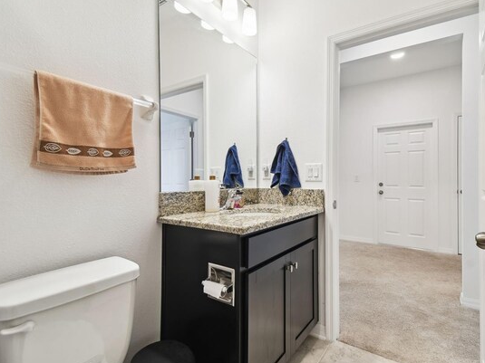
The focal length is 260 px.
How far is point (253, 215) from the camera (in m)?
1.612
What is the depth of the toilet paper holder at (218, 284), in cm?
110.9
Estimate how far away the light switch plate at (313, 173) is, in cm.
179.3
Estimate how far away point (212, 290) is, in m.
1.087
